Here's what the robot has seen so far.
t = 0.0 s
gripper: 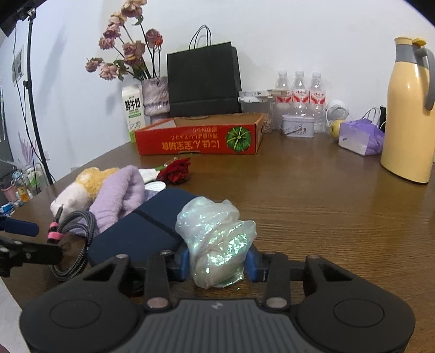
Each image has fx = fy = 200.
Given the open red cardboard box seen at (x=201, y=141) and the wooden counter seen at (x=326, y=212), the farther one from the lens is the open red cardboard box.
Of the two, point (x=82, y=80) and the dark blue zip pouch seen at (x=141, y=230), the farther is point (x=82, y=80).
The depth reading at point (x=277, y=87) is 63 cm.
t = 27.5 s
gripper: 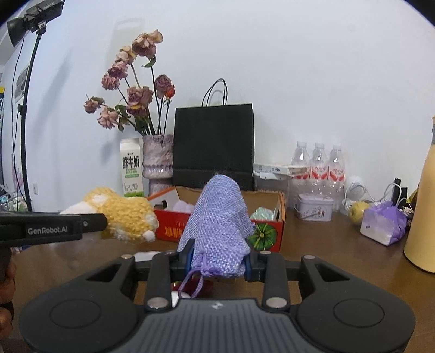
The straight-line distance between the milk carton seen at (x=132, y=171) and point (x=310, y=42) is 79 cm.
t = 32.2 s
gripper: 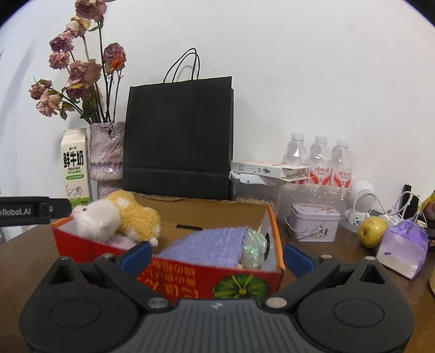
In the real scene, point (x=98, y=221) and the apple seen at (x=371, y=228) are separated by 48 cm, point to point.
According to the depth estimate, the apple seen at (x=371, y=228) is 32 cm from the camera.
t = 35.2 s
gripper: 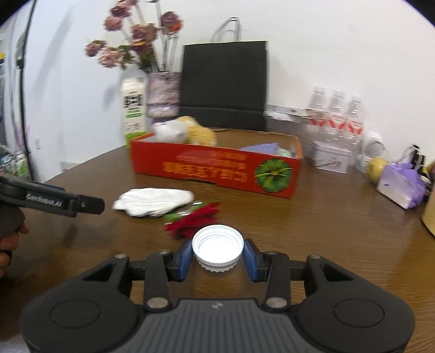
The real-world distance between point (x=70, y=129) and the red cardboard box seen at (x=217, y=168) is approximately 105 cm.
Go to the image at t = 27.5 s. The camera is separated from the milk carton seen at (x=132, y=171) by 64 cm.
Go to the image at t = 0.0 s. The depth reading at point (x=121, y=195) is 21 cm.
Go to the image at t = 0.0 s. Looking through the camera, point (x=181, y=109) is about 68 cm away.
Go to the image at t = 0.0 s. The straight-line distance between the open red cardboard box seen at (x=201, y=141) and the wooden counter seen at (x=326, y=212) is 33 cm.
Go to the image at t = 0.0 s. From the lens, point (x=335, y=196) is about 26 cm away.
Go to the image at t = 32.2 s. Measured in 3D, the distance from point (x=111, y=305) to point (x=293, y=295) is 6 cm.
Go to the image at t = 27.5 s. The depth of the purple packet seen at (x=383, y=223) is 36 cm.
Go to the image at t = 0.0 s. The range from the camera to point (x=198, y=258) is 12 cm.
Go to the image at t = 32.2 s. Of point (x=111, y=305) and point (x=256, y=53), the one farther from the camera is point (x=256, y=53).
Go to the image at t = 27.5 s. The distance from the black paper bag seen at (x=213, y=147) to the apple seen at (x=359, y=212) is 46 cm.
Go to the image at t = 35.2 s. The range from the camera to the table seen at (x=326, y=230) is 24 cm.
